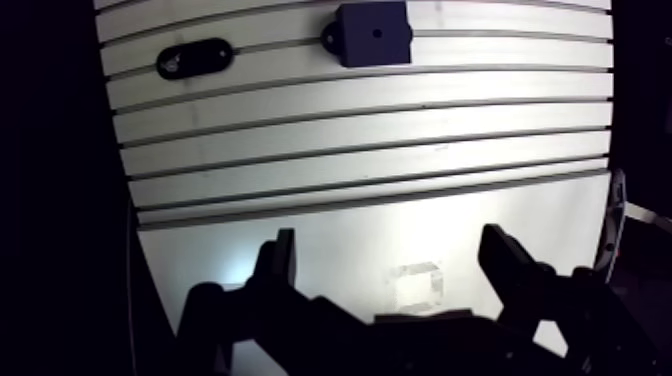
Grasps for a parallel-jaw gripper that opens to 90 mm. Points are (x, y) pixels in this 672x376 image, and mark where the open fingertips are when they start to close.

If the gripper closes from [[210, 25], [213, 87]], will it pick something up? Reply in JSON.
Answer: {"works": true}

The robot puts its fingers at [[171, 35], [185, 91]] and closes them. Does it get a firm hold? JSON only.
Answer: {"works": true}

